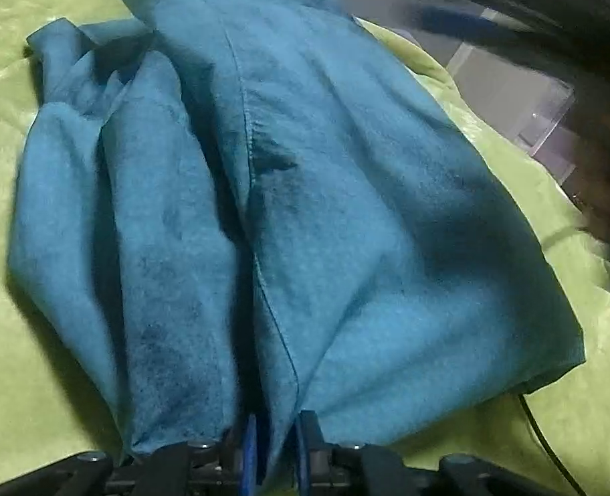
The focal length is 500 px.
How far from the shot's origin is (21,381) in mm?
158

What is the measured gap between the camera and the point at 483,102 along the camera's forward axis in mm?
2678

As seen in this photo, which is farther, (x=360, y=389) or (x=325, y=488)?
(x=360, y=389)

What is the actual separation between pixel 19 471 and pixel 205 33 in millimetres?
208

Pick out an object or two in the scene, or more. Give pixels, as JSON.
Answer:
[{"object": "teal garment", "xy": [296, 177]}, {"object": "black cable", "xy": [550, 452]}]

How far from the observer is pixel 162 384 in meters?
0.151

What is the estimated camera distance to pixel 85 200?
207mm

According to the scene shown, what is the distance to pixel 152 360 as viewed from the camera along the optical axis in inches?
6.06

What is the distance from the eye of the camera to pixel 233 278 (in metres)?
0.184

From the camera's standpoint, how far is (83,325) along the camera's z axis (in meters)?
0.167

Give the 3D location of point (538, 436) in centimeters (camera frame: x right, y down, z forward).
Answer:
(16.0, 12.2, 29.2)

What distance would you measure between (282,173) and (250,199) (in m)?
0.017

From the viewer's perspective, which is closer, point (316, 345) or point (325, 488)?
point (325, 488)

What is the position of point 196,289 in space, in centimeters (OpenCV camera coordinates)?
(-3.8, 1.4, 17.2)

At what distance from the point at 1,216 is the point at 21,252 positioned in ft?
0.128

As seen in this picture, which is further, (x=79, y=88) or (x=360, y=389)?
(x=79, y=88)

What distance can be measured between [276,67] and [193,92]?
0.041m

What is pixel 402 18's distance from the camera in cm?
242.6
